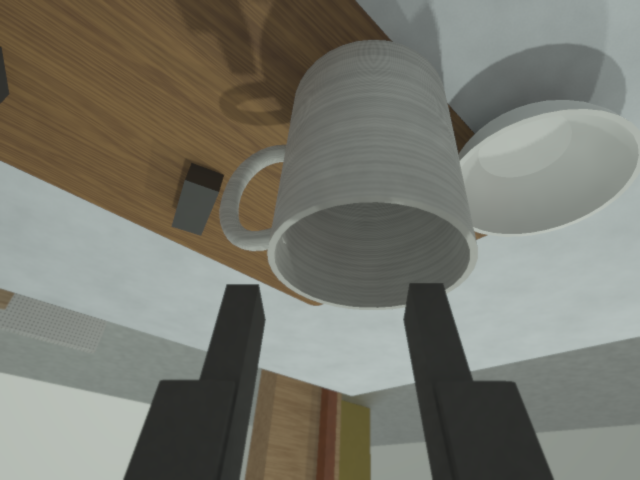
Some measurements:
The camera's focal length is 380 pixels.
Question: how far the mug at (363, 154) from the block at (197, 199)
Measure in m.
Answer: About 0.170 meters.

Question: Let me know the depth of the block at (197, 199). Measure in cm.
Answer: About 27.9 centimeters.

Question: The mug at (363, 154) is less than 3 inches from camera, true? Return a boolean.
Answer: False

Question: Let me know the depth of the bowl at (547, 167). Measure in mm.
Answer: About 249 millimeters.

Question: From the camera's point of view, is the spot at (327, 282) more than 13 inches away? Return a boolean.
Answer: False

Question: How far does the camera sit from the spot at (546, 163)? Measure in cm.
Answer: About 24.7 centimeters.

